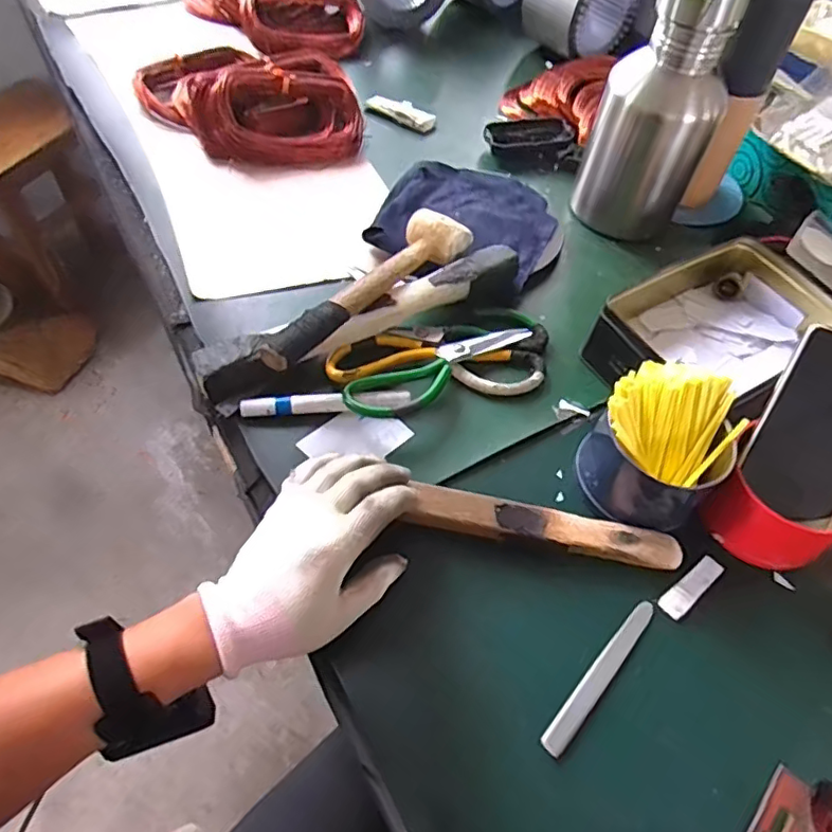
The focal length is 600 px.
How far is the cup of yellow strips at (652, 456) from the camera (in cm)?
47.1
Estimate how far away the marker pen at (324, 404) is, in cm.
50.7
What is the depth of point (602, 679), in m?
0.412
